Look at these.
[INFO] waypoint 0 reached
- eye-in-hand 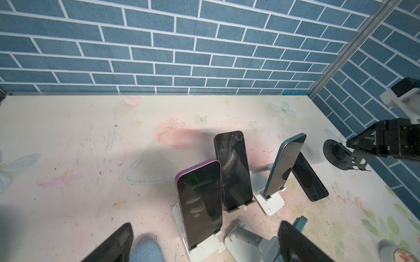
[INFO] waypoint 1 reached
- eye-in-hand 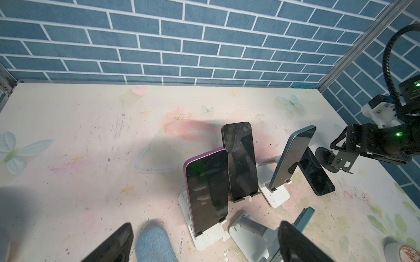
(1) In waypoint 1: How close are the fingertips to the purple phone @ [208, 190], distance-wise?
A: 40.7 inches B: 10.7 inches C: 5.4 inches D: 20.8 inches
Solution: C
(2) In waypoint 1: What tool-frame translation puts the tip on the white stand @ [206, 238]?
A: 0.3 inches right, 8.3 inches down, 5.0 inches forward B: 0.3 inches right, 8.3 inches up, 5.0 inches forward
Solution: A
